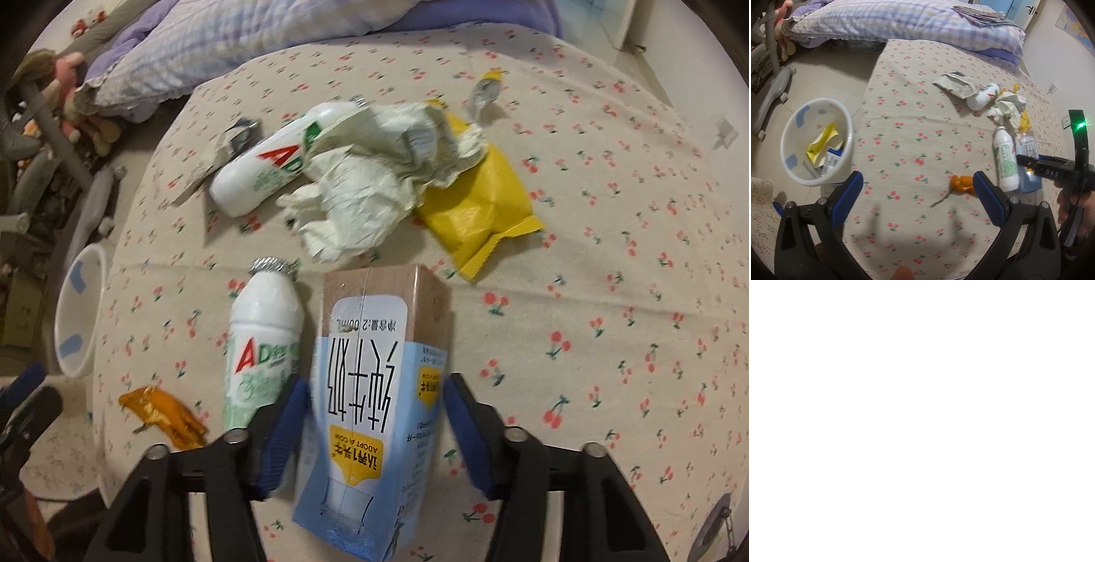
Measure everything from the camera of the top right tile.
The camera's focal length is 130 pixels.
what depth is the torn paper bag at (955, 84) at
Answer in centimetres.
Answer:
24.3
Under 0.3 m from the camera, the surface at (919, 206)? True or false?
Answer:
true
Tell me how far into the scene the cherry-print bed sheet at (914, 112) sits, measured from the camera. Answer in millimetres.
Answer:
227
